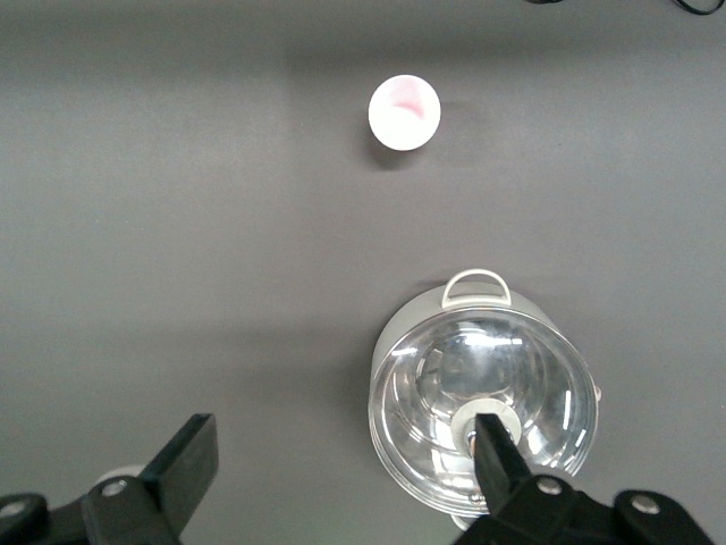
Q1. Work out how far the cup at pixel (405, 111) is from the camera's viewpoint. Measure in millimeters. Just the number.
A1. 498

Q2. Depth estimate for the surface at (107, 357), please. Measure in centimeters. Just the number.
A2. 63.1

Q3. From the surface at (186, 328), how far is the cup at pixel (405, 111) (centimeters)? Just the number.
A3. 41.2

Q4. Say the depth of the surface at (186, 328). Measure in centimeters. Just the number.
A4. 61.5

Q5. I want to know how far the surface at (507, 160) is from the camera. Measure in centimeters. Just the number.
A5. 54.7

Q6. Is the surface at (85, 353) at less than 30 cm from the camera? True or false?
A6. false

